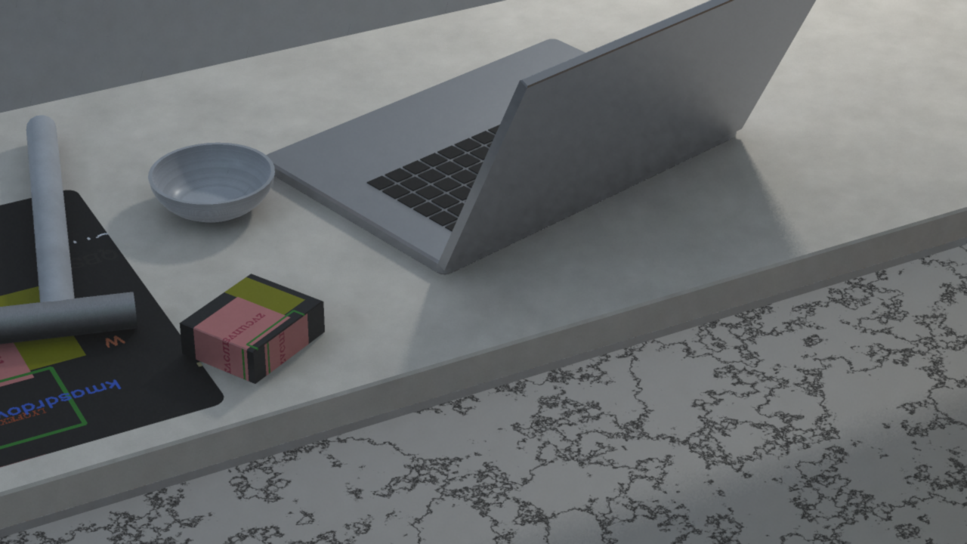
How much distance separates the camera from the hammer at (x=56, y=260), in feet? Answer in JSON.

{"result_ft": 5.2}

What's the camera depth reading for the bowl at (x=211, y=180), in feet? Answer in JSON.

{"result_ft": 5.7}

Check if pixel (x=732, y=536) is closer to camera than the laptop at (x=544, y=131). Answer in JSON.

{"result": false}

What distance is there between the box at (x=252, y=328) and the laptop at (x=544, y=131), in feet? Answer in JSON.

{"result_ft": 0.8}

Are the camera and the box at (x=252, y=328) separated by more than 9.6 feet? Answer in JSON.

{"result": false}

